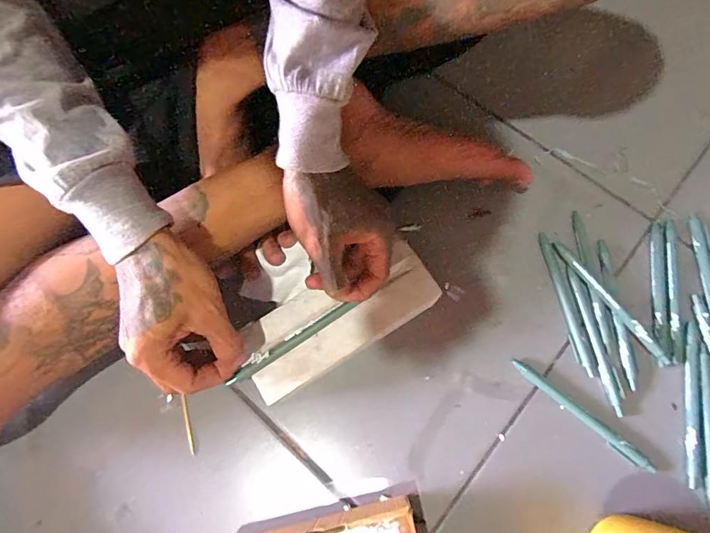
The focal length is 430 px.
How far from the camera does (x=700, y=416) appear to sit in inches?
14.67

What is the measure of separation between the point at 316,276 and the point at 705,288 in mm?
373

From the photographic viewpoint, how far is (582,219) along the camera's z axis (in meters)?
0.45

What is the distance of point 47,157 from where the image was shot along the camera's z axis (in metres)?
0.28

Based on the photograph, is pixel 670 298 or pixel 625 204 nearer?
pixel 670 298

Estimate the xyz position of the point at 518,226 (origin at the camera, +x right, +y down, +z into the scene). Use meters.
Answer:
(0.172, -0.042, 0.446)

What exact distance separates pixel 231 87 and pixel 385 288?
0.23 m

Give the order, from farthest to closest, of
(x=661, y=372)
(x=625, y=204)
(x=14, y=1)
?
1. (x=625, y=204)
2. (x=661, y=372)
3. (x=14, y=1)

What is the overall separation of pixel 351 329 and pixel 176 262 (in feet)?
0.51

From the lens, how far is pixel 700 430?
36.8cm

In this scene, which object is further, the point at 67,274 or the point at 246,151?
the point at 246,151

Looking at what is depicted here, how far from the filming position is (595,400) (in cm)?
38.6

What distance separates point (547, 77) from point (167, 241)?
39.8 cm

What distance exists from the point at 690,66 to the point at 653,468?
41.2 cm

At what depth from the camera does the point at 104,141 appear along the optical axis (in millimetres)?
303

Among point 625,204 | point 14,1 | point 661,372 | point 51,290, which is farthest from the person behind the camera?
point 625,204

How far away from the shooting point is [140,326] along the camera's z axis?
30.2cm

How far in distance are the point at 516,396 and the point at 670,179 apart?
0.29 meters

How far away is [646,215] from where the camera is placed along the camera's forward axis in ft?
1.44

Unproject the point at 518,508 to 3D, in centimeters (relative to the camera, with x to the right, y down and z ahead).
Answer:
(15.5, 22.9, 40.1)

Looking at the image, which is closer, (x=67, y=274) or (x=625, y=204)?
(x=67, y=274)

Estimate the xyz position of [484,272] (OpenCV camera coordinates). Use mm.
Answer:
(133, 6, 436)

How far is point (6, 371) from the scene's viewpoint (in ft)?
1.11
